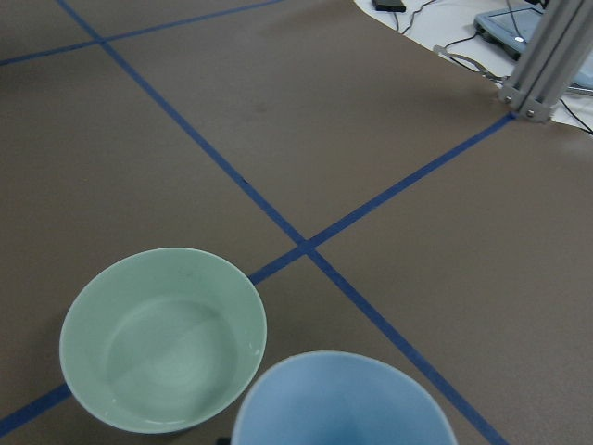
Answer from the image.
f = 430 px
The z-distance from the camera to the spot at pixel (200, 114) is 19 inches.
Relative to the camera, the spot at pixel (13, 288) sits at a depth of 12 inches.
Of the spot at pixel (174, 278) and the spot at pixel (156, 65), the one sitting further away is the spot at pixel (156, 65).
